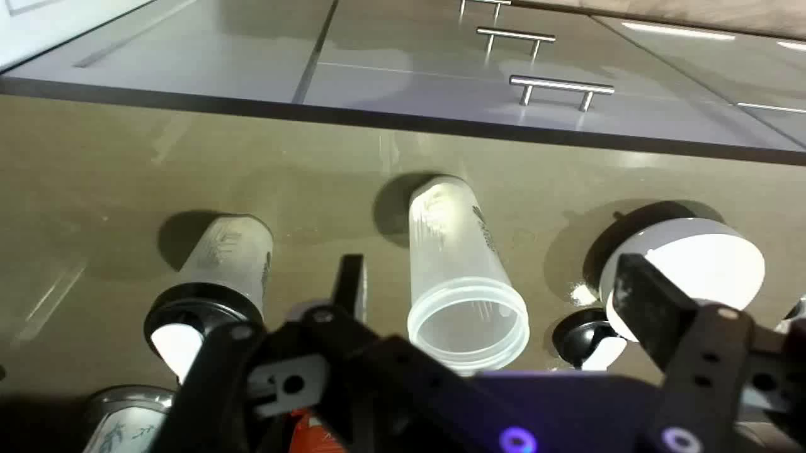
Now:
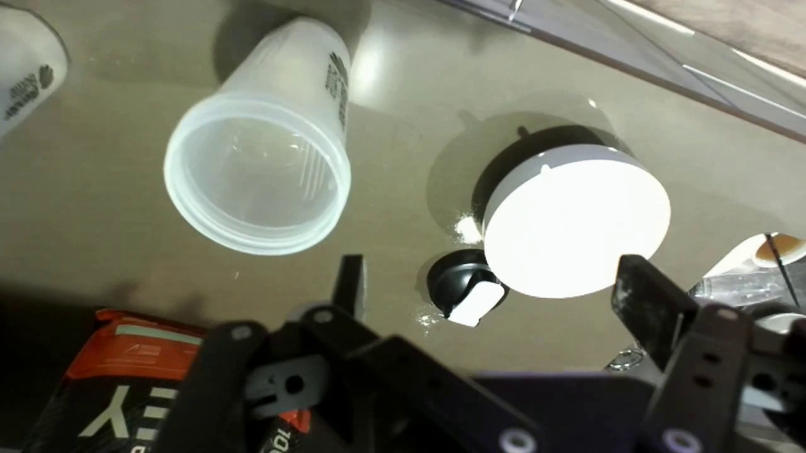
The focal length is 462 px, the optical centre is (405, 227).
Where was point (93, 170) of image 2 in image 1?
[287, 307]
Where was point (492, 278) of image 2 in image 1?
[613, 333]
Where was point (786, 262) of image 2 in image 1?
out of view
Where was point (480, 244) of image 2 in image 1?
[594, 304]
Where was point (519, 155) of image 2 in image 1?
[621, 235]
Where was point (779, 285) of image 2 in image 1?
out of view
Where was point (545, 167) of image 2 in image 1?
[649, 251]
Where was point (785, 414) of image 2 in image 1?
on the gripper
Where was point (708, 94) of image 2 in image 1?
[774, 148]
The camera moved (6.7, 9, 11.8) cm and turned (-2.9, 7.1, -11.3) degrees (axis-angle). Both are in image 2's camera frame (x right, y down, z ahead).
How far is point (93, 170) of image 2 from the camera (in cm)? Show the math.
Same point in image 1: (287, 307)
Lens distortion: small
Corrected for the turn = (287, 307) rotated by (2.9, -7.1, 11.3) degrees = (213, 255)
Parallax in x = 213 - 93 = 120 px
Pixels from centre = 213 - 405 = -192 px
Depth = (focal length * move right - pixels from centre * move ahead) / parallax = (462 * 6.7 - (-192) * 11.8) / 120 = (3095.4 - (-2265.6)) / 120 = 5361 / 120 = 44.7 cm
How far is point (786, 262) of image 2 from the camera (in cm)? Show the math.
Same point in image 1: out of view, so can't triangulate
Depth by eye ≈ 70.2 cm
